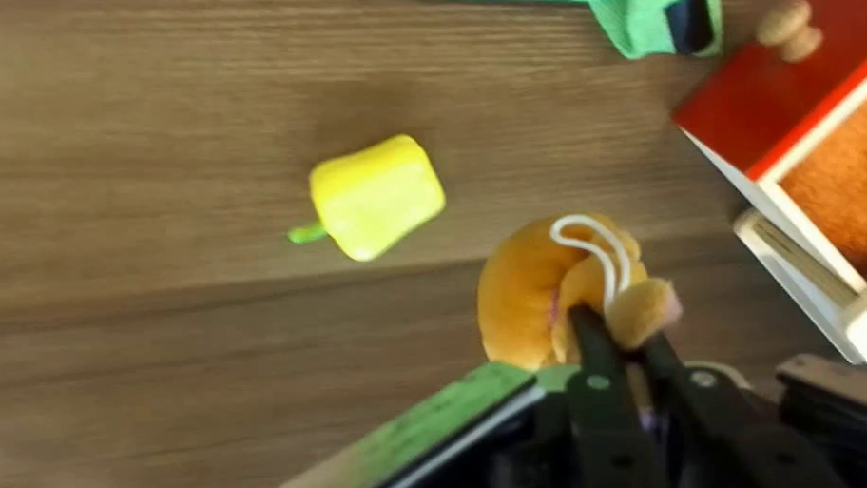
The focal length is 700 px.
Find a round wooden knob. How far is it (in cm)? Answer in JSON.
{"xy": [785, 25], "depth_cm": 30.2}
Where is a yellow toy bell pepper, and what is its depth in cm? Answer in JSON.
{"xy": [376, 196], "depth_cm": 32.6}
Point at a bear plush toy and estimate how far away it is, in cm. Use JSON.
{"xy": [513, 290], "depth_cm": 18.9}
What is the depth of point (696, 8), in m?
0.299
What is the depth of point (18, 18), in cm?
29.8
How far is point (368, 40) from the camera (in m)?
0.324
